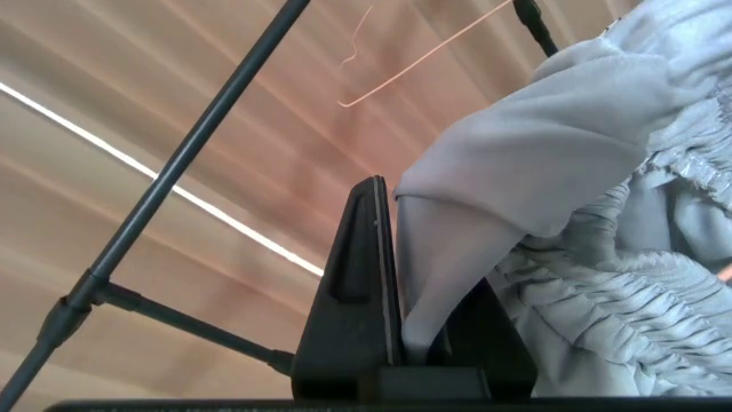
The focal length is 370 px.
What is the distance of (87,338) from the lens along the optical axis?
69.5 centimetres

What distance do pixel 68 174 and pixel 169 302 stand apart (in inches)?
11.80

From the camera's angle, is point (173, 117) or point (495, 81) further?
point (495, 81)

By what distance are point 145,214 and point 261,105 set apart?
1.194 ft

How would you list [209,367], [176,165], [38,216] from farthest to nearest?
[209,367] → [38,216] → [176,165]

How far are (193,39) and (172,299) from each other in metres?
0.50

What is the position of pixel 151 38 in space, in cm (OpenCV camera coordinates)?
(-34.6, -27.4, 61.3)

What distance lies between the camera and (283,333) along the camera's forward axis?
2.983 feet

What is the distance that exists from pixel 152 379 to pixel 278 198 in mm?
456

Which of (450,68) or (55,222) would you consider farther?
(450,68)

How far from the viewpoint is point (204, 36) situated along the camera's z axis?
65.2cm

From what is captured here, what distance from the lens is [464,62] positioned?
90.7 cm

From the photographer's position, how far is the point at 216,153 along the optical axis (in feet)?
2.33

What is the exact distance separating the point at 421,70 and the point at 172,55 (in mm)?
514

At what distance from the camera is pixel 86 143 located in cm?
60.3

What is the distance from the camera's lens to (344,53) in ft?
2.51

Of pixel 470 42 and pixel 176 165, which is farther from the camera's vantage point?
pixel 470 42

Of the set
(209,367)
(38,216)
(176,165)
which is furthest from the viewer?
(209,367)

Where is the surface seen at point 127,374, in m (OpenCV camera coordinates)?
(-0.467, 0.340, 0.739)

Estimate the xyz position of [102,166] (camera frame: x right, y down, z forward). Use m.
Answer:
(-0.435, -0.064, 0.625)

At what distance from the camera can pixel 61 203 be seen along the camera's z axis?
623mm

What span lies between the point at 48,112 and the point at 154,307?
0.37 meters

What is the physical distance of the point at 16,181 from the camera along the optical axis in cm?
58.9
